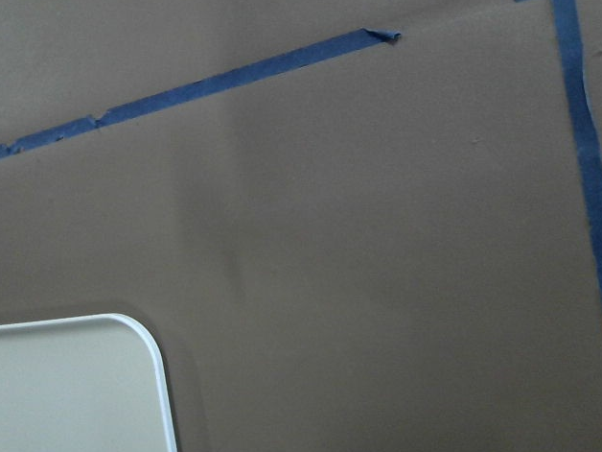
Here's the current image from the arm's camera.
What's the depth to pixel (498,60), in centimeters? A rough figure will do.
Approximately 21cm.
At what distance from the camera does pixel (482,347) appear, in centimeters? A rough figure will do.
I'd estimate 22cm.
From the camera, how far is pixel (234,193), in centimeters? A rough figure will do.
Around 26cm.
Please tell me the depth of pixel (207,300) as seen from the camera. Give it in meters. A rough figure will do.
The camera is 0.27m from pixel (207,300).
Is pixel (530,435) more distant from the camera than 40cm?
No.
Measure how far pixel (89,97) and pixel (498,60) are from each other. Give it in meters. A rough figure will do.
Roughly 0.24m.
